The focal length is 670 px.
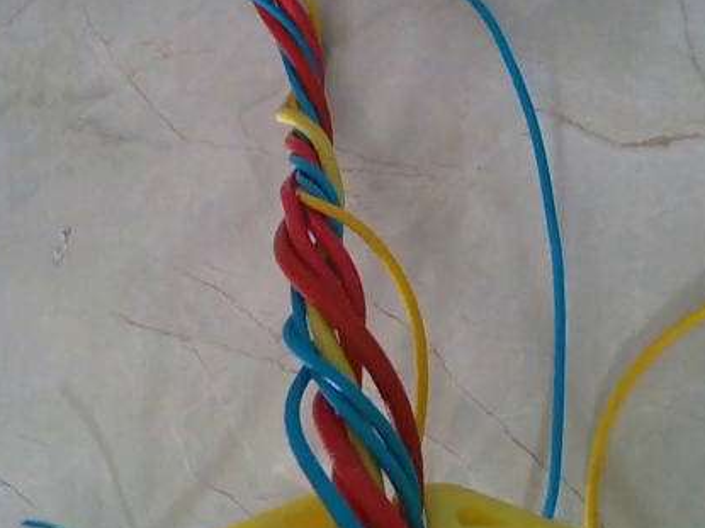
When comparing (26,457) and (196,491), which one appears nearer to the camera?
(196,491)

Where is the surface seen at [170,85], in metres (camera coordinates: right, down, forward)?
(-0.047, -0.046, 0.176)

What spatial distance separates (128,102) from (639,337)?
14.2 centimetres

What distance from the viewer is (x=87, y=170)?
0.623ft

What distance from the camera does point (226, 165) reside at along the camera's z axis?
0.164 m

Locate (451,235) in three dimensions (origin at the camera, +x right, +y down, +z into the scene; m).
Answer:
(0.020, -0.006, 0.132)

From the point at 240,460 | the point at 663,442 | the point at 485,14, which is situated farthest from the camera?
the point at 240,460

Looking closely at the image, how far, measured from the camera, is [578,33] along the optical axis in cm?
12.2

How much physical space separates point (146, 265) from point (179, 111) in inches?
1.60

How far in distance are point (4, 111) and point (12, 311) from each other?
6.3cm

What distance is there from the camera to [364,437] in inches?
2.95

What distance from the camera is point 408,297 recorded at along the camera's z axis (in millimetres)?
127

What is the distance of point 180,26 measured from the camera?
17.6cm

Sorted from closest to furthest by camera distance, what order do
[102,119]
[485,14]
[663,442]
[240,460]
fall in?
[663,442] → [485,14] → [240,460] → [102,119]

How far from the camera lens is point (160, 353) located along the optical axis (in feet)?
0.558

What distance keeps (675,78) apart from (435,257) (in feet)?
0.177

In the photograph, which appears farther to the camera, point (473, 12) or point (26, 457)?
point (26, 457)

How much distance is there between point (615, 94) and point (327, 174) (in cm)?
5.5

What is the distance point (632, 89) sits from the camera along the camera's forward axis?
0.116 metres

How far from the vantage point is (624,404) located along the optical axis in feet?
0.371

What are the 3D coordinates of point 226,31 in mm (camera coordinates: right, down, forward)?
(-31, -58, 167)

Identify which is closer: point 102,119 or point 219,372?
point 219,372

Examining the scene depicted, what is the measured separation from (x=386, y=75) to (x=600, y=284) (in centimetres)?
6.3
